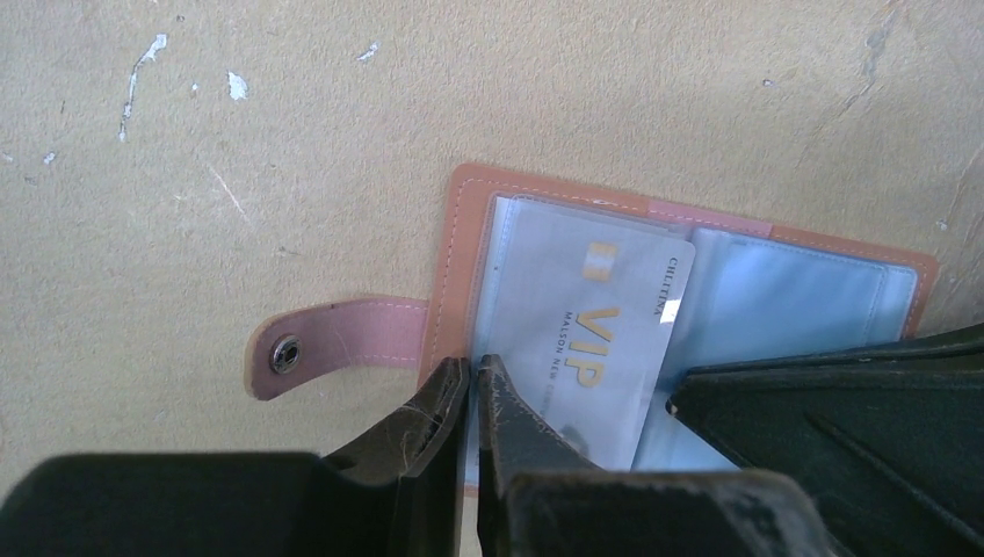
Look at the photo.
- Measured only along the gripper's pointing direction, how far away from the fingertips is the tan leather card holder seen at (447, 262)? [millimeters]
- 23 millimeters
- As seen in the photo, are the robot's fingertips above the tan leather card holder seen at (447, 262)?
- no
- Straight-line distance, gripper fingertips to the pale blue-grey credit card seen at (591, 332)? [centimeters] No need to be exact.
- 4 centimeters
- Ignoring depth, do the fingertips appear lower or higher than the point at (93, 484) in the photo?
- higher
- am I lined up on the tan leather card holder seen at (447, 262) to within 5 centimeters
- yes
